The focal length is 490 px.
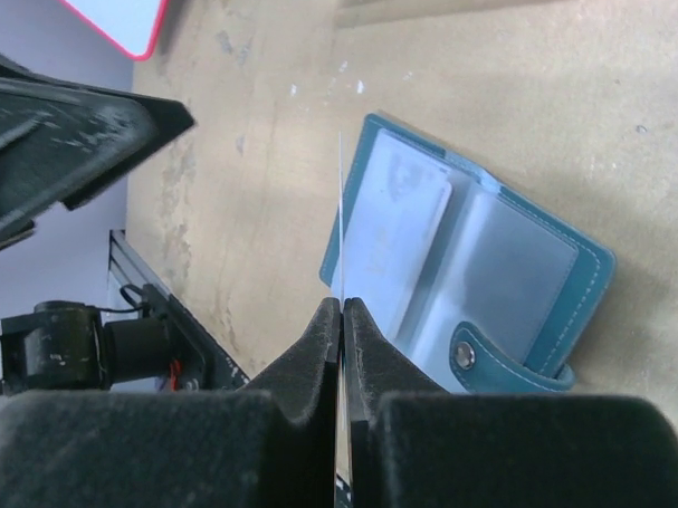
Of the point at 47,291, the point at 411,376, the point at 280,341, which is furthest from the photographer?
the point at 47,291

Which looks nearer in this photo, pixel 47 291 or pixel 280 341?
pixel 280 341

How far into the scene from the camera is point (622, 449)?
0.03 metres

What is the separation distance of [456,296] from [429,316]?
0.065 feet

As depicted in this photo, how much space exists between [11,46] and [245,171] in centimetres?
43.0

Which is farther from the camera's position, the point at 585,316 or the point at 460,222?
the point at 460,222

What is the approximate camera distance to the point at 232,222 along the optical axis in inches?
16.04

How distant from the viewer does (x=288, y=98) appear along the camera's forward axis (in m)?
0.33

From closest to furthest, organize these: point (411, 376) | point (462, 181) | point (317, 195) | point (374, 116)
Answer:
point (411, 376), point (462, 181), point (374, 116), point (317, 195)

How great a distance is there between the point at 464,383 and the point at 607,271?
61mm

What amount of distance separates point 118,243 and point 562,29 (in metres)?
0.67

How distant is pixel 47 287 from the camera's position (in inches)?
27.58

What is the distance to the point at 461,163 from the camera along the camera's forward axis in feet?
0.70

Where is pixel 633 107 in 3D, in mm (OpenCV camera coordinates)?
(99, -49, 159)

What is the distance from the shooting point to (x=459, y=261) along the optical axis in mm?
205

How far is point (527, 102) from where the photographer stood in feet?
0.62

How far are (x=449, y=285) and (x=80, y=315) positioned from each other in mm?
370

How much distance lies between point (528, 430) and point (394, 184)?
20.6 cm

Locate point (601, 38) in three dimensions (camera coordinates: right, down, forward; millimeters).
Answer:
(92, -75, 167)

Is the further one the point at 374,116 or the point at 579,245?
the point at 374,116

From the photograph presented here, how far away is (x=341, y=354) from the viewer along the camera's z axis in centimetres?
10.2

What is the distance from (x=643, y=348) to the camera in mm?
159

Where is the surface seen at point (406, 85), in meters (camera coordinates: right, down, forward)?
(0.034, -0.085, 0.243)
